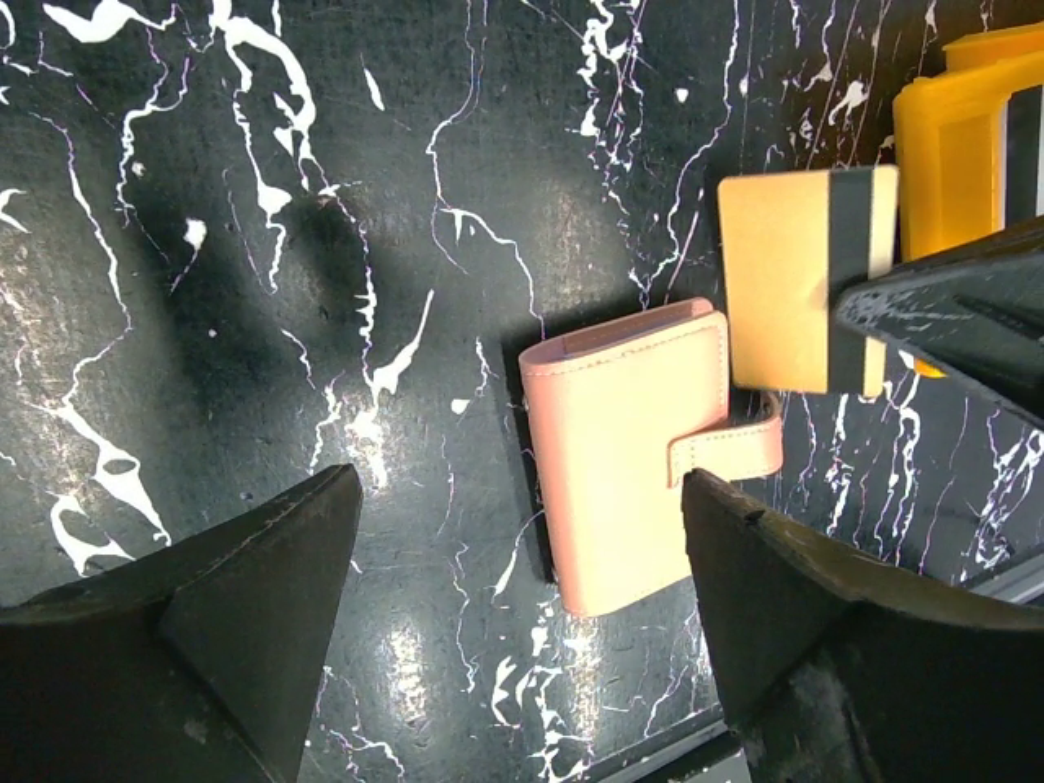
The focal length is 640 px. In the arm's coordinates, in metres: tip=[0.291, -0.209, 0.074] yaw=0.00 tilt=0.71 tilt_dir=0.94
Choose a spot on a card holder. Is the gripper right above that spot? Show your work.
Card holder: at (628, 392)
Where the gripper would land: (427, 401)
Gap right in the image ≈ 0.061 m
Gap up in the image ≈ 0.002 m
Image right, in the arm's axes = (cos(yaw), sin(yaw)) = (cos(0.00), sin(0.00)) = (1.000, 0.000)
Image up, in the arm's axes = (-sin(yaw), cos(yaw)) = (0.000, 1.000)
Move = gap right * image right + gap up * image up = 0.061 * (1.000, 0.000) + 0.002 * (0.000, 1.000) = (0.061, 0.002) m
Target = tip + move = (0.291, -0.209) + (0.061, 0.002) = (0.352, -0.207) m
Distance to move = sqrt(0.061^2 + 0.002^2) = 0.061 m
Lined up (within 0.02 m)? 0.061 >= 0.02, so no
